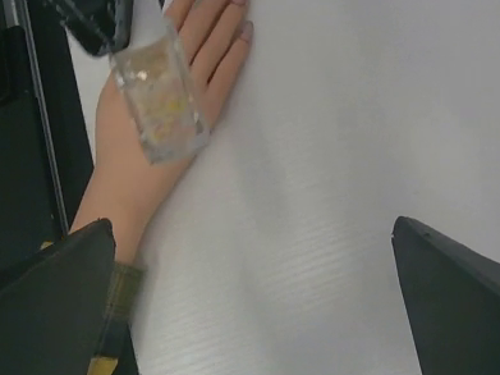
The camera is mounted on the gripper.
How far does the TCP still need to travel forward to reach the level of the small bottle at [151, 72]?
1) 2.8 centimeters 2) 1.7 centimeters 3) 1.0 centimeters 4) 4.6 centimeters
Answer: 1)
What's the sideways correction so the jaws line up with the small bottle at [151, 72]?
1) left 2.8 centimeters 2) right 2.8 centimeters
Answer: 1)
